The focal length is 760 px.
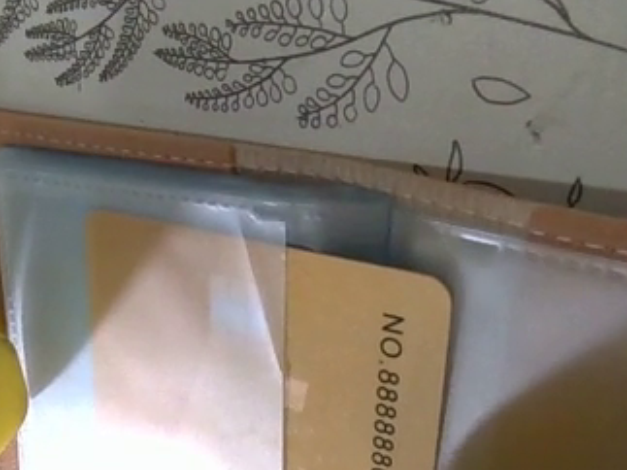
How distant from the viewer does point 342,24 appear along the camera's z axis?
9.5cm

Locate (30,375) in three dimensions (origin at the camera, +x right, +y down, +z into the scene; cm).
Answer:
(-5.0, 2.5, 13.1)

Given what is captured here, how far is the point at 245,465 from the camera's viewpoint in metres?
0.115

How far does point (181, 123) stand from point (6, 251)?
41 millimetres

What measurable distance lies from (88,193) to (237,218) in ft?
0.087

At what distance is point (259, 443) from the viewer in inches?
4.41

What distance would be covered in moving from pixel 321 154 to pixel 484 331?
0.031 metres

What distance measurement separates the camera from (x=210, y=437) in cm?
11.6

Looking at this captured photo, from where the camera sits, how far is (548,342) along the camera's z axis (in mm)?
90

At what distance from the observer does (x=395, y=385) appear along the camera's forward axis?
9.9 cm

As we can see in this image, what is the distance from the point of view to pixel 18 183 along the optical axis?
0.121 m

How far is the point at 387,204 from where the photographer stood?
0.096 metres

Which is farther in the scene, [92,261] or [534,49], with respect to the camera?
[92,261]

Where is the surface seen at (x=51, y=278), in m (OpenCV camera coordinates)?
(-0.043, 0.007, 0.122)

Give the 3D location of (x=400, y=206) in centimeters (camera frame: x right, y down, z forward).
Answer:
(1.1, -0.3, 9.6)

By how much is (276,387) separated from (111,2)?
6.1cm

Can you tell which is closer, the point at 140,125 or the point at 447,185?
the point at 447,185

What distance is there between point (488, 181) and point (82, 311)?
6.7 cm

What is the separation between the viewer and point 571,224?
0.086 m
